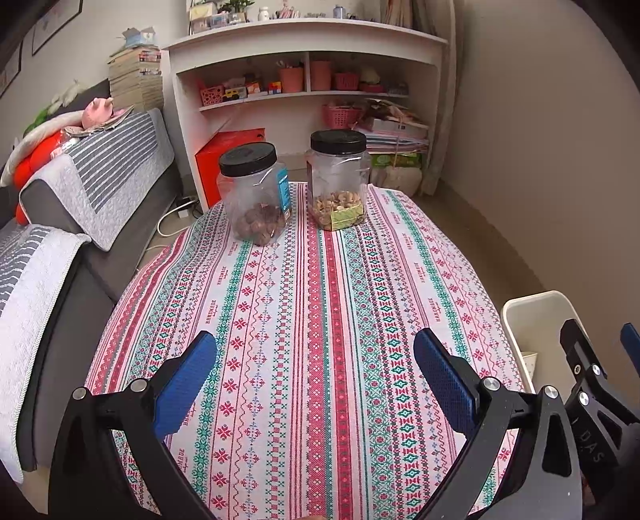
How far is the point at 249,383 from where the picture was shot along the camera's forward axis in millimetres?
252

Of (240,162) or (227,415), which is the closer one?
(227,415)

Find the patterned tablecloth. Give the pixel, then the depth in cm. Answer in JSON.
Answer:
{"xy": [320, 304], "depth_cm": 33.3}

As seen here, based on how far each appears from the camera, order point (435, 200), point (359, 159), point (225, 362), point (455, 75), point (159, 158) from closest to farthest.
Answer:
point (225, 362) < point (359, 159) < point (455, 75) < point (159, 158) < point (435, 200)

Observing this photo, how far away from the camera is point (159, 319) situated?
0.312 meters

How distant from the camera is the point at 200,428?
206 millimetres

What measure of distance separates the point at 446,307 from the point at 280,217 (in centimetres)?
30.9

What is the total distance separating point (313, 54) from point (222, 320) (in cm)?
115.1

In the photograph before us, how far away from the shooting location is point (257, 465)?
0.183m

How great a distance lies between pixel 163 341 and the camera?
0.285 m

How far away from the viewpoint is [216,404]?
0.230 metres

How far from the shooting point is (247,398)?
23.9cm

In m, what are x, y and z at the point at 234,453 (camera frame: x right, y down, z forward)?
(-0.084, 0.196, 0.190)

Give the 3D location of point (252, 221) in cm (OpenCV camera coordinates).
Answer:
(-10.7, -7.4, 40.4)

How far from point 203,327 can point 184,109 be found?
826mm

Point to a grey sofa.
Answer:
[80, 192]

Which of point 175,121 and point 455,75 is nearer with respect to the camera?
point 455,75

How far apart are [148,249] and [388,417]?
0.988m

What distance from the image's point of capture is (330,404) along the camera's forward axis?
235 mm
